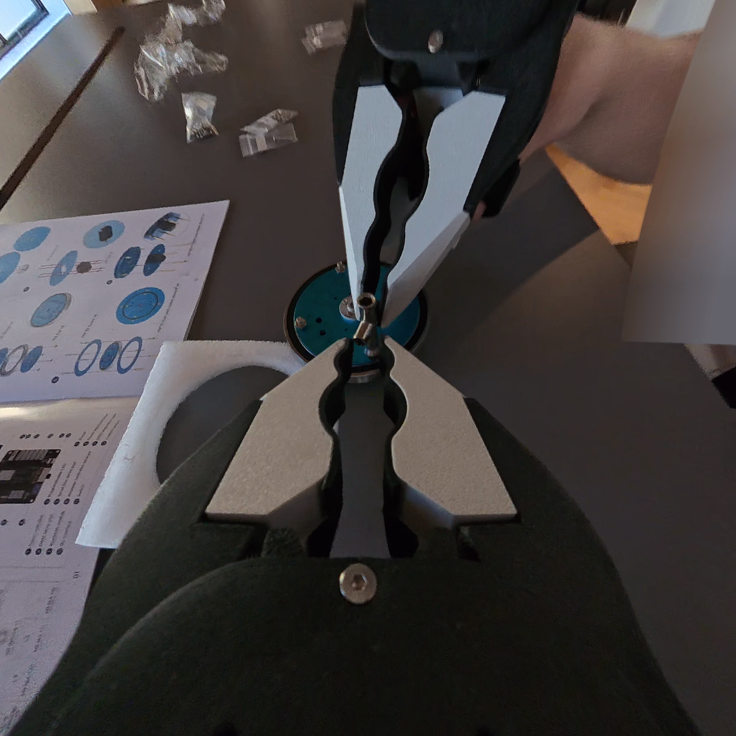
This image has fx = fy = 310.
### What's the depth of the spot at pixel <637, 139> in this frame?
8.1 inches.

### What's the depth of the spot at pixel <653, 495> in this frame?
6.1 inches.

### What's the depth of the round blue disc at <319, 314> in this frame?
7.7 inches.

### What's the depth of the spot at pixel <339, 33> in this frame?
19.0 inches.

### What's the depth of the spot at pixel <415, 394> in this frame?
3.8 inches.

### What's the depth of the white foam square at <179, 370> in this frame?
7.6 inches.

